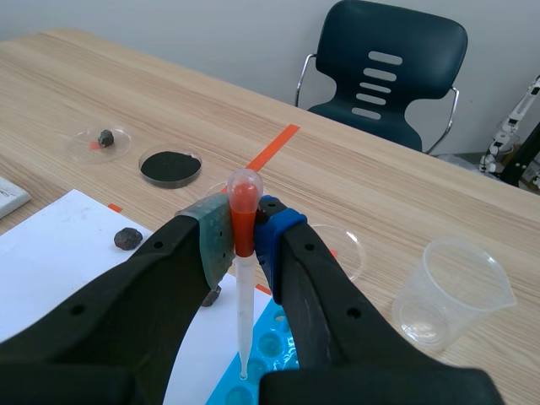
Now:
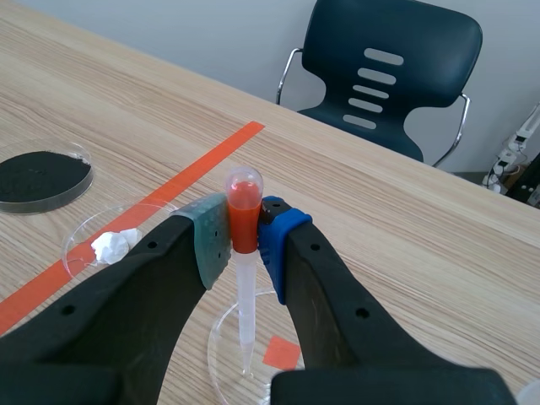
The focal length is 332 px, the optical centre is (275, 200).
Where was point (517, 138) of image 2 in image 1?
[510, 121]
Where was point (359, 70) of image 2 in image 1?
[365, 70]
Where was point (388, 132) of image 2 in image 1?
[391, 121]
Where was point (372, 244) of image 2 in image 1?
[375, 201]
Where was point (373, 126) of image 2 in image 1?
[378, 116]
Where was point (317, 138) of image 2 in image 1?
[336, 134]
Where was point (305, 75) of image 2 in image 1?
[319, 76]
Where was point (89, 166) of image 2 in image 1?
[197, 160]
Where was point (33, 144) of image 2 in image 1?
[158, 147]
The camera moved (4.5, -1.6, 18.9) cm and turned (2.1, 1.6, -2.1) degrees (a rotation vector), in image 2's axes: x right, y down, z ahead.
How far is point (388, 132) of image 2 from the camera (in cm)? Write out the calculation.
In image 1: (391, 121)
Lens distortion: small
Without the rotation = (391, 121) rotated by (-2.1, -1.6, 2.1) degrees = (382, 138)
Shift in x = 382 - 388 = -6 px, too small to triangulate
Depth ≈ 103.9 cm
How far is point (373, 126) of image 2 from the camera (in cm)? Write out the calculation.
In image 1: (378, 116)
Lens distortion: small
Without the rotation = (378, 116) rotated by (-2.1, -1.6, 2.1) degrees = (370, 133)
Shift in y = 133 - 126 = 7 px, too small to triangulate
Depth ≈ 105.5 cm
